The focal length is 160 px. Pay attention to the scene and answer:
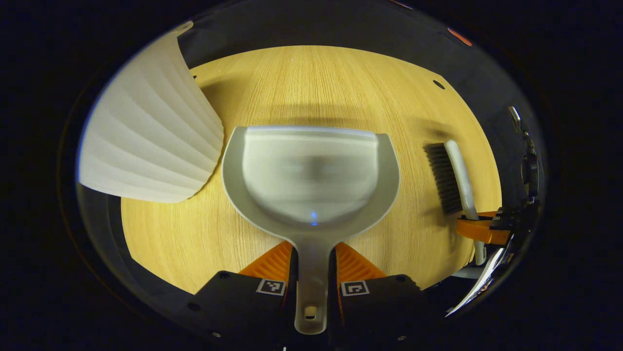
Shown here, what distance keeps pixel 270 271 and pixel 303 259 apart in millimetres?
31

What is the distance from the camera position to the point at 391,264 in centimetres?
15.9

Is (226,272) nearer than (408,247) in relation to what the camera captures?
Yes

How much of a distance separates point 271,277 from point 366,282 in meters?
0.058

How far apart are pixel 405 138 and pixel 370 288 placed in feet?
0.715

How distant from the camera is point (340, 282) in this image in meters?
0.073

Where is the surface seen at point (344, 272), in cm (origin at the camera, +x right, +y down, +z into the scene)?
(2.2, 7.2, 8.4)

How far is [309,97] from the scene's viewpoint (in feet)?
0.663

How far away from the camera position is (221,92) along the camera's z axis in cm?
20.6

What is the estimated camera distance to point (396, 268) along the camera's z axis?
0.158 metres

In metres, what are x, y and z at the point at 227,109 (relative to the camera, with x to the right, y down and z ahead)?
(-0.130, -0.120, 0.196)

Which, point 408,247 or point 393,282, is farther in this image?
point 408,247

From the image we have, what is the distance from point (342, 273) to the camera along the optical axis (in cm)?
8.4

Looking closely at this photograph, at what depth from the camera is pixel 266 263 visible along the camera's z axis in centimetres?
9.4

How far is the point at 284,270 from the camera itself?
0.284ft
